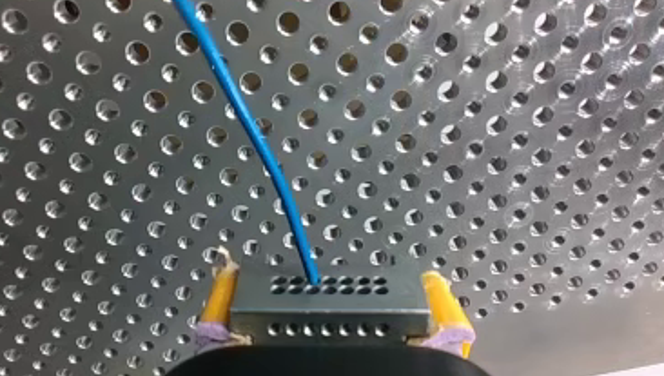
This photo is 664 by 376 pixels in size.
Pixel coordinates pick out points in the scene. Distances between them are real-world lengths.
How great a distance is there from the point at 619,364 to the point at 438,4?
0.803 feet

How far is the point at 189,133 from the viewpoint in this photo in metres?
0.232

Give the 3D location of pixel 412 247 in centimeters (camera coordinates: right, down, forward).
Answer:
(4.1, 3.0, 27.4)

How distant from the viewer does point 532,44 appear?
225 mm

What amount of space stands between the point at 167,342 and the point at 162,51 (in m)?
0.157

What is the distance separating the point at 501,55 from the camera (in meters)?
0.227

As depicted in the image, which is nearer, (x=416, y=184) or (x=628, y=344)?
(x=416, y=184)

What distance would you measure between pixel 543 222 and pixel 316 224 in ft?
0.365

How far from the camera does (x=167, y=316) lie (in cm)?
28.1

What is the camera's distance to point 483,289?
0.288 meters

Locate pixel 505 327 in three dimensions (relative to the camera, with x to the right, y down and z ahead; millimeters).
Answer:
(96, 78, 304)

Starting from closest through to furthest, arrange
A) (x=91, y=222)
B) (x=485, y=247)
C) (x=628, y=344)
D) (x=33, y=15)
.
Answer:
(x=33, y=15) → (x=91, y=222) → (x=485, y=247) → (x=628, y=344)

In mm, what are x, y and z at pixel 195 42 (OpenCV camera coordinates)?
(-54, -57, 217)

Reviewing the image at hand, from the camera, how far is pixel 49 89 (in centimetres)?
21.9

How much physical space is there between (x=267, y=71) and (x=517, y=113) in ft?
0.358

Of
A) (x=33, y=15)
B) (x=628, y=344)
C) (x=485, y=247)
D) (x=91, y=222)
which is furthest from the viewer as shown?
(x=628, y=344)

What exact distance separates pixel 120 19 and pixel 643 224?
0.845 ft

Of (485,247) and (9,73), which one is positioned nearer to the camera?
(9,73)

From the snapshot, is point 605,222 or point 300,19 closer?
point 300,19

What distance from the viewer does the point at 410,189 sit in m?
0.255

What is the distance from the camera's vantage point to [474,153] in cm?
24.9

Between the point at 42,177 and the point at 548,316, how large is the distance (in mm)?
265

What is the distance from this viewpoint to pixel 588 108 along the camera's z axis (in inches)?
9.59
